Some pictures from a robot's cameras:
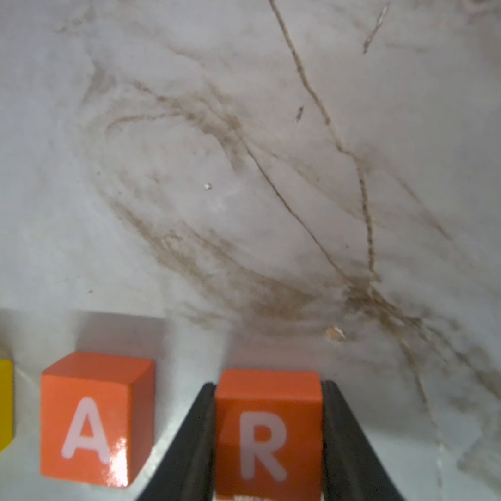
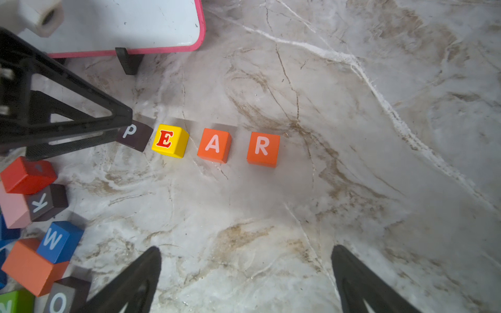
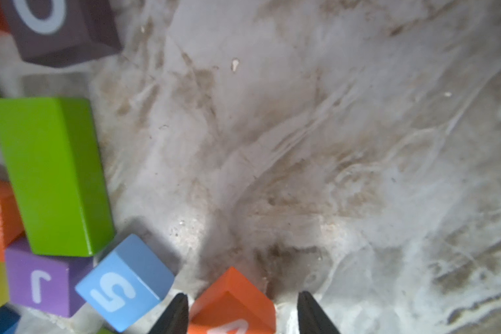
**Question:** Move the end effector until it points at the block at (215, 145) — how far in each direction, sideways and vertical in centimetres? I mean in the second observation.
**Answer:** left 3.5 cm, up 1.4 cm

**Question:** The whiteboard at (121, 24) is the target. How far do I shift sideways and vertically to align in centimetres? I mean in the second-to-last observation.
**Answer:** left 15.1 cm, up 12.4 cm

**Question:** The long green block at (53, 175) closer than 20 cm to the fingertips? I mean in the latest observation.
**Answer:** yes

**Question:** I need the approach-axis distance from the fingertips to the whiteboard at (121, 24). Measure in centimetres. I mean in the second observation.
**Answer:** 18.9 cm

